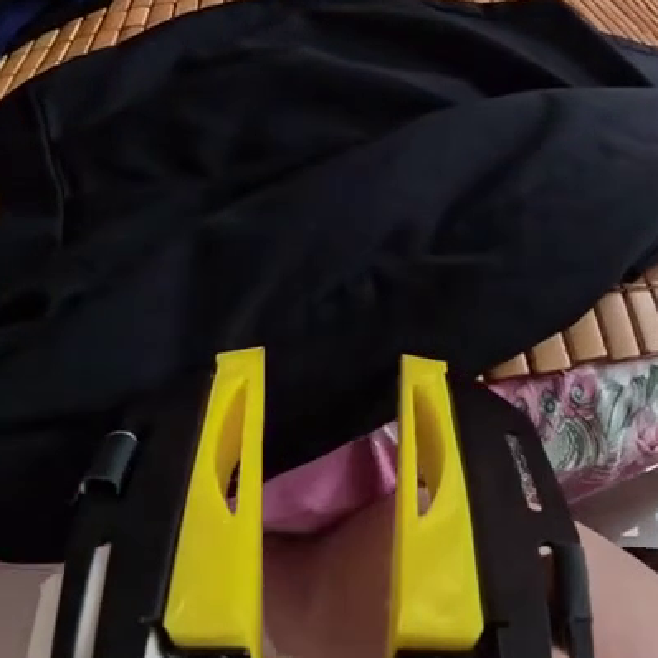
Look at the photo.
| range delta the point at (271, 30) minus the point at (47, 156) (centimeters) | 10.1 |
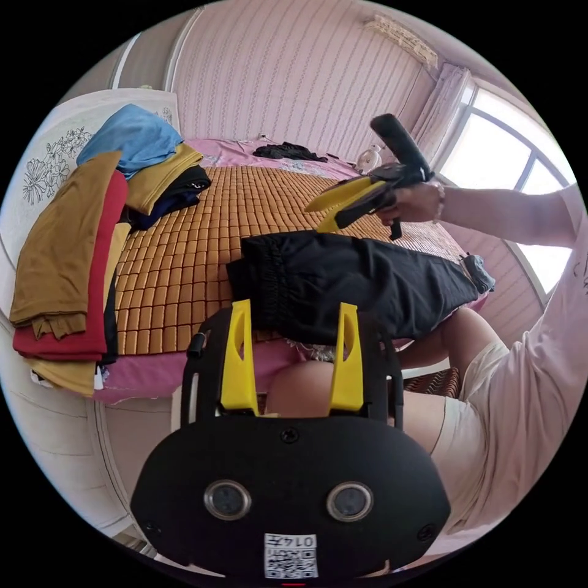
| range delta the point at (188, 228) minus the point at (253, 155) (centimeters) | -66.5 |
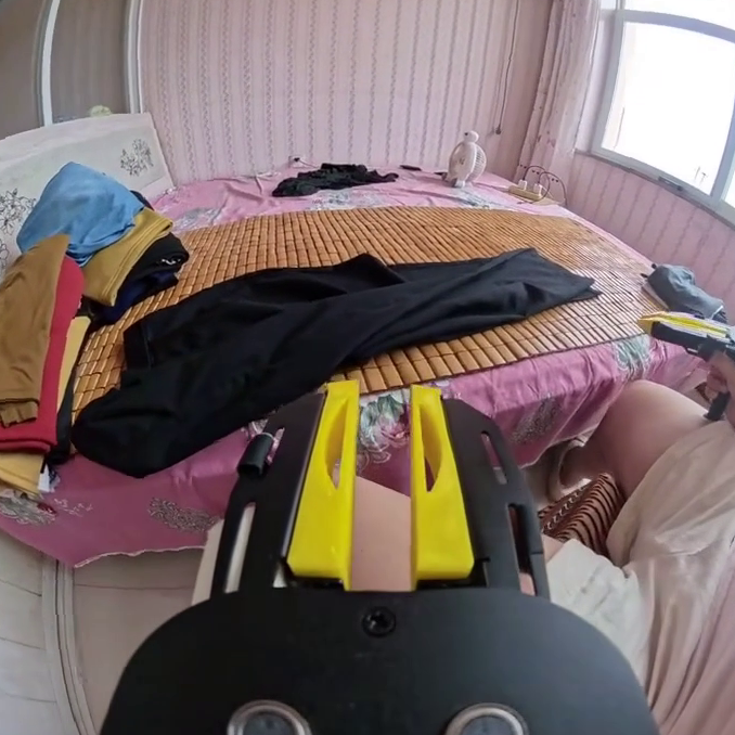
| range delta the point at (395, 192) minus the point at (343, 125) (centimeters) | -56.6 |
